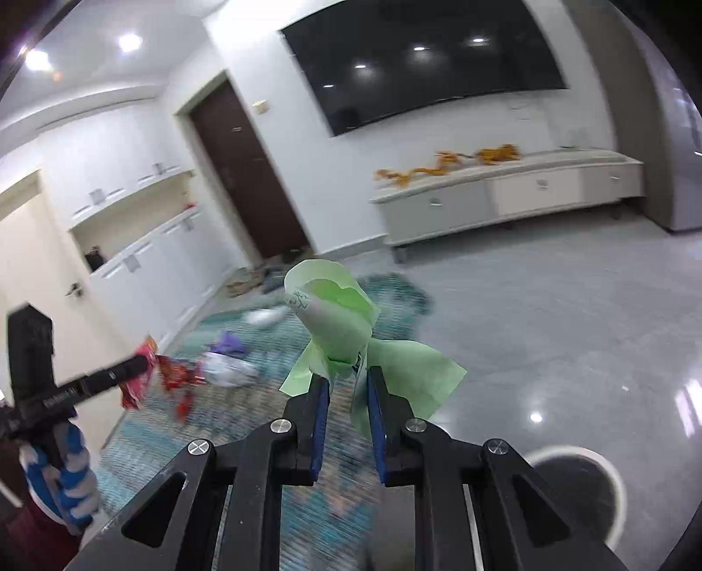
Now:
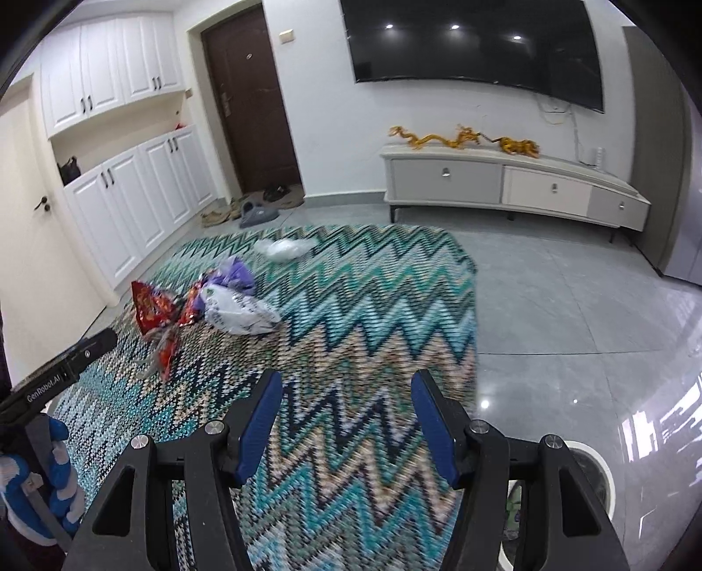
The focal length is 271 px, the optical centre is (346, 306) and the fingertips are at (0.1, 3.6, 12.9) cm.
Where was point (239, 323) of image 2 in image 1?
[227, 378]
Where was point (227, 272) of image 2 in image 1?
[219, 342]
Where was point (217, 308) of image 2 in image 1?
[210, 370]
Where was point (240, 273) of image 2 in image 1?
[229, 341]
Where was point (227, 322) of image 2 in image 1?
[218, 379]
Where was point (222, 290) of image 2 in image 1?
[217, 356]
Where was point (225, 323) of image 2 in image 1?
[218, 380]
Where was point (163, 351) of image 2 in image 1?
[181, 405]
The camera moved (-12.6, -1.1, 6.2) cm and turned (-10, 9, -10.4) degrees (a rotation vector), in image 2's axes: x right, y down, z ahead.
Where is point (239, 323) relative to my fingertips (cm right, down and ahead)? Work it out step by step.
In image 1: (227, 378)
Lens distortion: too large to triangulate
Estimated depth ~ 27.6 cm
Right of the camera ~ -11.6 cm
Down from the camera ~ 1.8 cm
Offset = (right, down, depth) - fingertips = (-11.6, 1.8, 27.6) - (0.1, 3.6, 12.9) = (-11.7, -1.8, 14.7) cm
Between the fingers? no
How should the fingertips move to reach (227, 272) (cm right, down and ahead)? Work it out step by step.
In image 1: (219, 342)
Lens distortion: too large to triangulate
Estimated depth ~ 32.9 cm
Right of the camera ~ -15.6 cm
Down from the camera ~ -4.4 cm
Offset = (right, down, depth) - fingertips = (-15.6, -4.4, 32.9) - (0.1, 3.6, 12.9) = (-15.7, -8.0, 20.0) cm
Between the fingers? no
